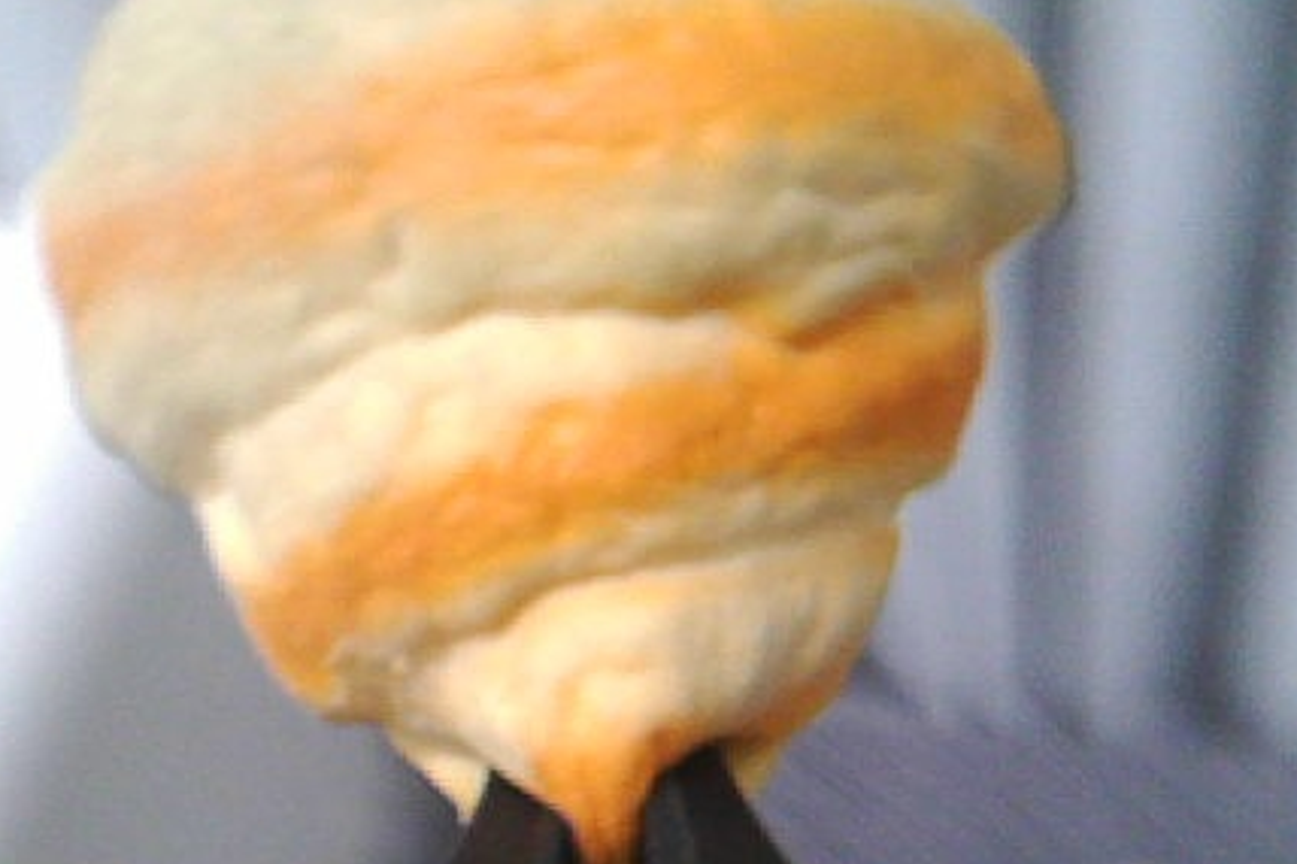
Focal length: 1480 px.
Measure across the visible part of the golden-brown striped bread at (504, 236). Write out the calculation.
Physical size ≈ 7.1 cm
Edge pixels: (102, 45), (953, 450)
Size in pixels = √((953 - 102)² + (450 - 45)²) = 942 px
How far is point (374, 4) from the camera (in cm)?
10.0
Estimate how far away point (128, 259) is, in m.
0.101
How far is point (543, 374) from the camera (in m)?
0.096
